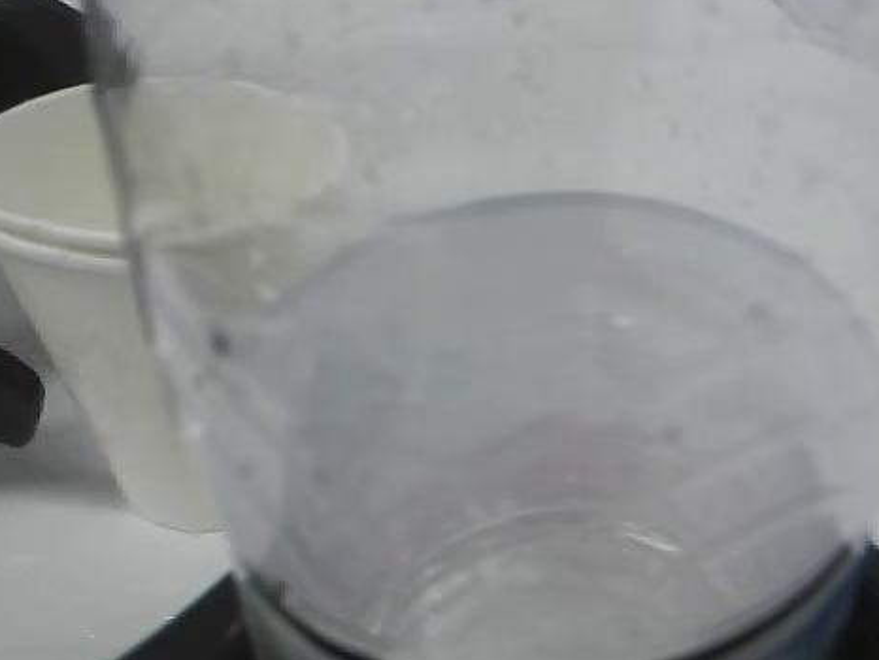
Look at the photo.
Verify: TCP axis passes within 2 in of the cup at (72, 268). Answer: no
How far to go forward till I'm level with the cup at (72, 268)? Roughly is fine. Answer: Roughly 0.08 m.
